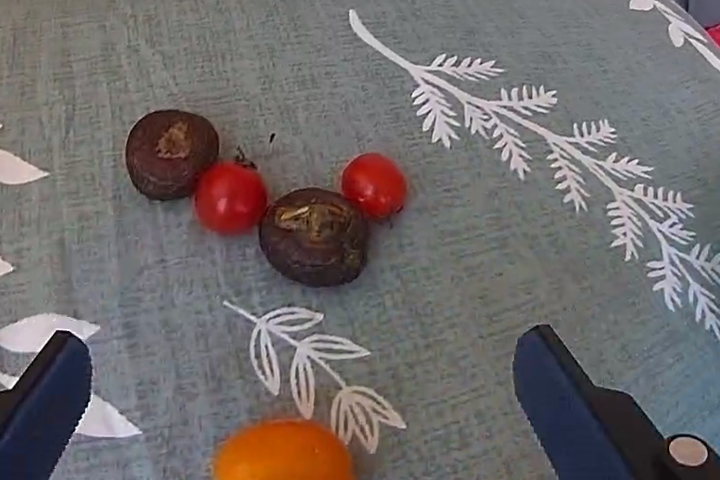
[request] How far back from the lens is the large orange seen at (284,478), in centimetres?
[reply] 14.1 centimetres
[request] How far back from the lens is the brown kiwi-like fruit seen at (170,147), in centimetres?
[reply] 22.4 centimetres
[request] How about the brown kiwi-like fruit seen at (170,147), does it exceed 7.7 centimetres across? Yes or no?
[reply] no
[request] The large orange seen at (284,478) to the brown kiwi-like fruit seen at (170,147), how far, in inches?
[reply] 5.3 inches
